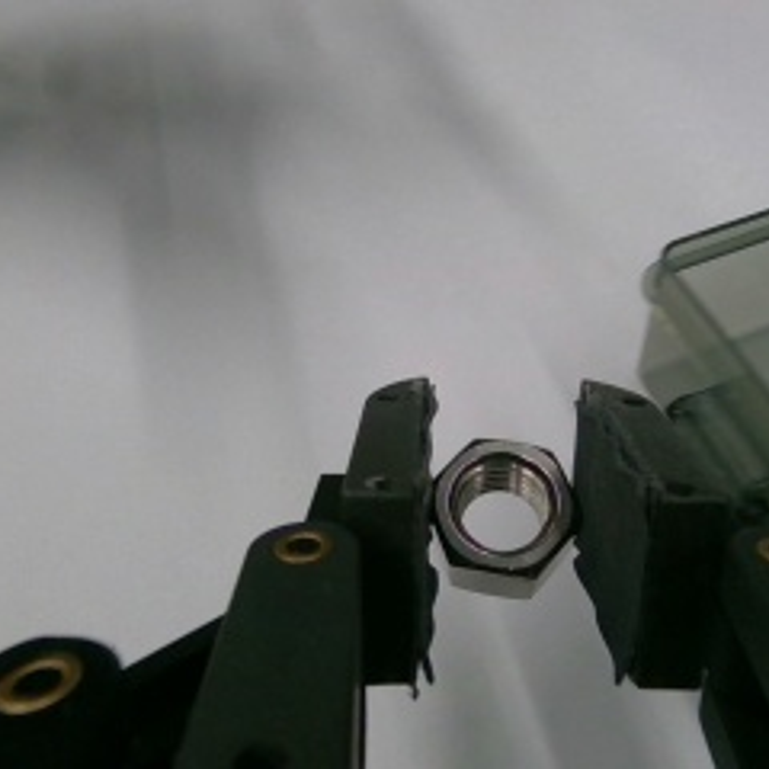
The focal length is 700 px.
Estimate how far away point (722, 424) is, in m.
0.125
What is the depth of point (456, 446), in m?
0.168
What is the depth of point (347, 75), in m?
0.263
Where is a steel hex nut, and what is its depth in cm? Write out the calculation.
Location: (498, 466)
Edge pixels: (490, 594), (515, 442)
Size in pixels = √((515 − 490)² + (594 − 442)²) = 154 px
Real size ≈ 2.0 cm
Depth = focal length × real size ÷ size in pixels = 700 × 2.0 ÷ 154 = 9.1 cm
